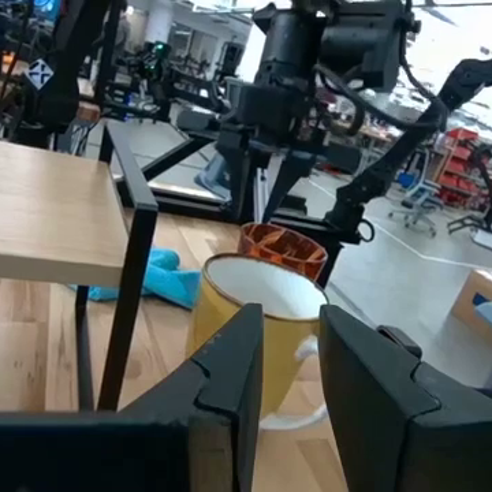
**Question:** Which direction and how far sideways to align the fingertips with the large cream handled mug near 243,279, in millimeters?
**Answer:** 20 to the left

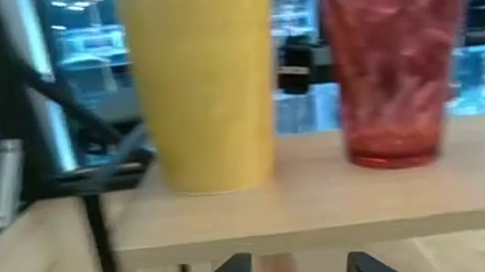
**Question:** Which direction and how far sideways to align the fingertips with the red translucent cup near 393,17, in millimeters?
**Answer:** 65 to the right

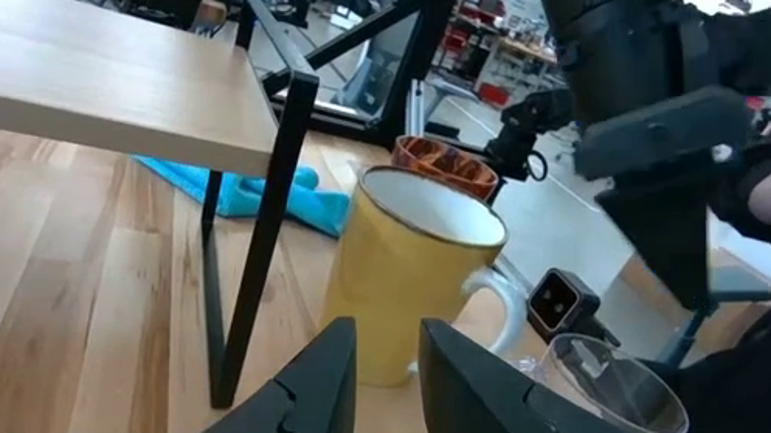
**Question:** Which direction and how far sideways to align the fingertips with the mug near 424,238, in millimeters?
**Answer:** 29 to the right

